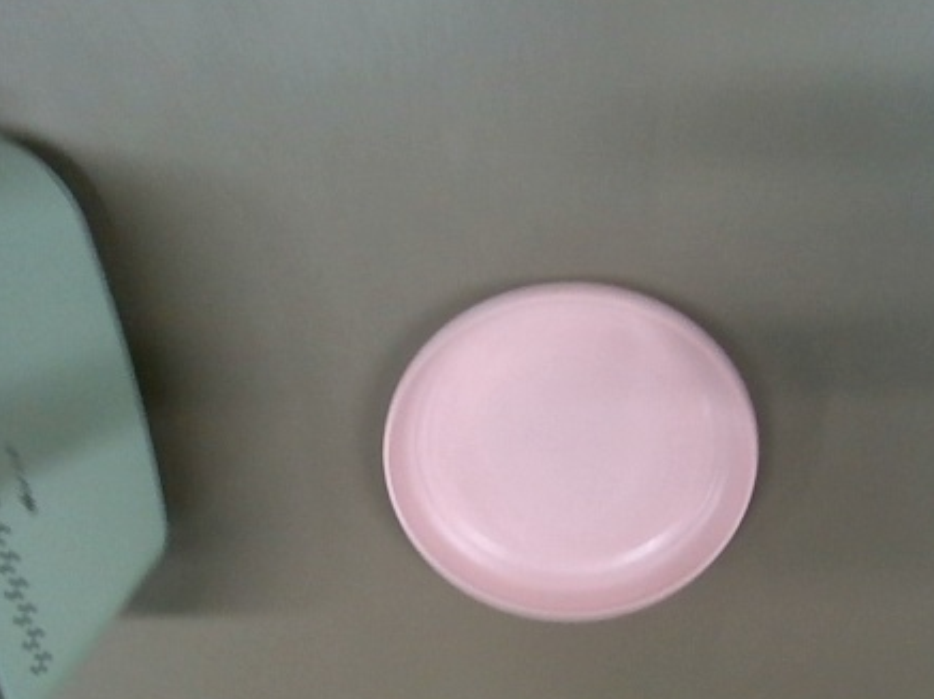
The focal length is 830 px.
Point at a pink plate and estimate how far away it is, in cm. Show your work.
Location: (569, 458)
Opposite edges: (385, 451), (757, 451)
Span in the image = 757 - 385 = 372 px
True span: about 20.0 cm
Distance from the camera = focal length * true span / span in the image = 830 * 20.0 / 372 = 44.6 cm
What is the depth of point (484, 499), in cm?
47.2
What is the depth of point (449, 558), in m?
0.477
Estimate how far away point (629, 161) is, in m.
0.393
